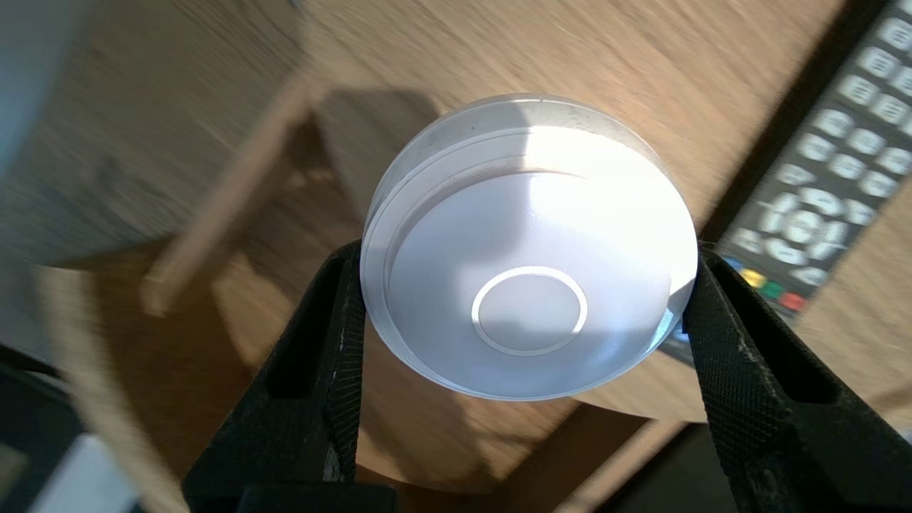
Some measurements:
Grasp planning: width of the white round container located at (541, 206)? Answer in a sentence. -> The width of the white round container located at (541, 206) is 2.7in.
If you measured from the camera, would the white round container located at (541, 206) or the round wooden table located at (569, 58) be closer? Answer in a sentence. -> Out of the white round container located at (541, 206) and the round wooden table located at (569, 58), closest to the camera is the white round container.
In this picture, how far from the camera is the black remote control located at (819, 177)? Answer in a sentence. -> From the viewpoint of this photo, the black remote control located at (819, 177) is 6.8in away.
